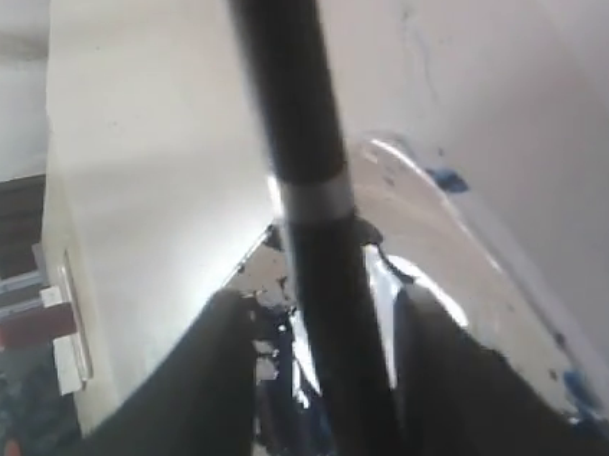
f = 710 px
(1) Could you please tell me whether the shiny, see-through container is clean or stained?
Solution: It is stained with dark blue smears.
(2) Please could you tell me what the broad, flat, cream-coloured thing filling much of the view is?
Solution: A table top
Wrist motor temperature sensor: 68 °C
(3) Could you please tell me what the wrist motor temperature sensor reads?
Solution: 68 °C
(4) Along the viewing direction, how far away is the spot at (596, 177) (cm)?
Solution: 12.7
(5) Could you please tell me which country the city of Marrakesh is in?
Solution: Marrakesh is in Morocco.
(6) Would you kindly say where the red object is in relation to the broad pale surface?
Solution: To the left of it
